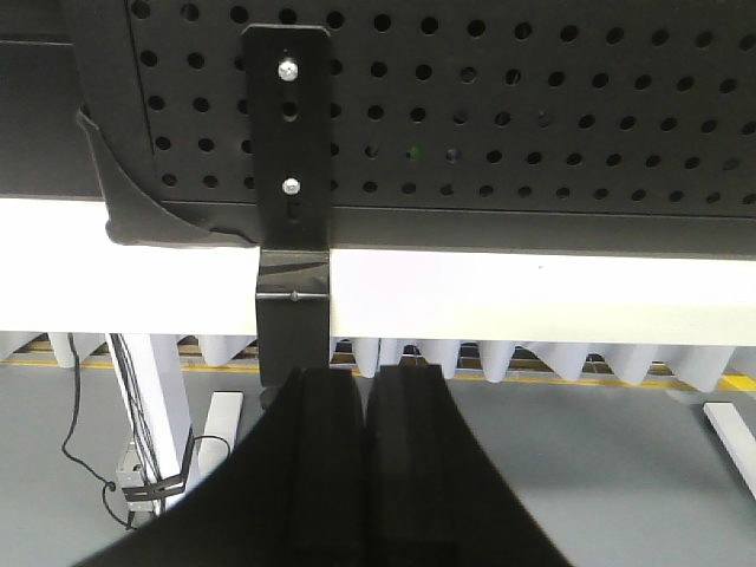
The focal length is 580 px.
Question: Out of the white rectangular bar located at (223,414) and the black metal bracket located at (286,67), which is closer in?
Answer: It's the black metal bracket.

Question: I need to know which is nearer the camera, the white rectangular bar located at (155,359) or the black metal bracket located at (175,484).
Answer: The white rectangular bar is the nearer one.

